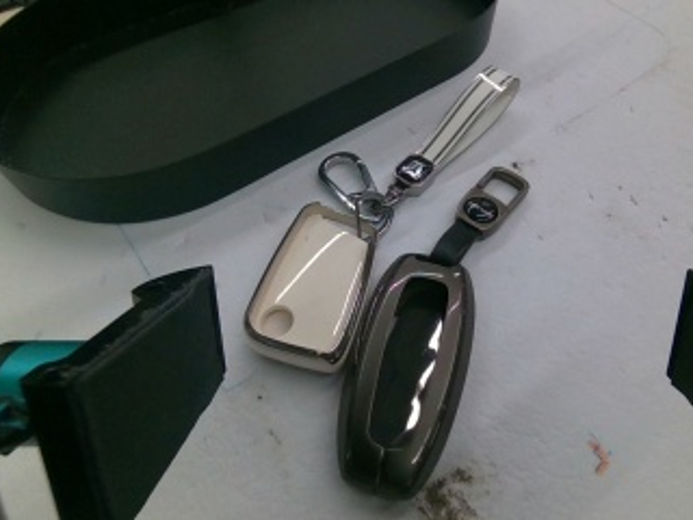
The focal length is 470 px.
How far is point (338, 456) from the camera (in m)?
0.154
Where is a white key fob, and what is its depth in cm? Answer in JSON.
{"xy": [308, 297], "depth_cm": 17.6}
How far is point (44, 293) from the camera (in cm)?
19.1
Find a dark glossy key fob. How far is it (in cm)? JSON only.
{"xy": [406, 371], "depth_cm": 16.3}
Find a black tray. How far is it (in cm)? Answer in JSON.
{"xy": [139, 102], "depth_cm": 24.9}
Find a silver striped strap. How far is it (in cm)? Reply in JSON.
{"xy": [486, 98], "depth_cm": 23.6}
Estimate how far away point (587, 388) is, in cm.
17.8
